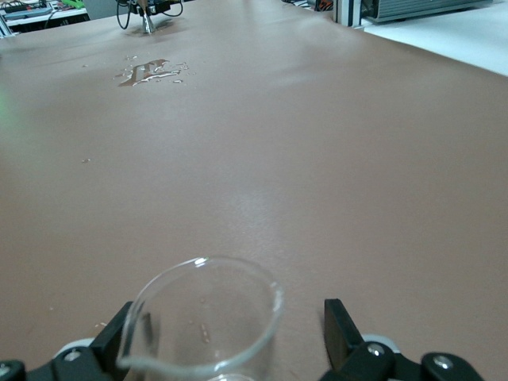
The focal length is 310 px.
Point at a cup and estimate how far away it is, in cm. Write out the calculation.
Pixel: (202, 323)
Edges: (126, 319), (279, 319)
Apparent size = 279 - 126 = 153 px
Physical size ~ 7.4 cm
Depth = focal length * physical size / apparent size = 310 * 7.4 / 153 = 15.0 cm
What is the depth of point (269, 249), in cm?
19.7
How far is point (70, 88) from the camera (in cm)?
56.6
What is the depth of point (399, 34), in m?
0.581
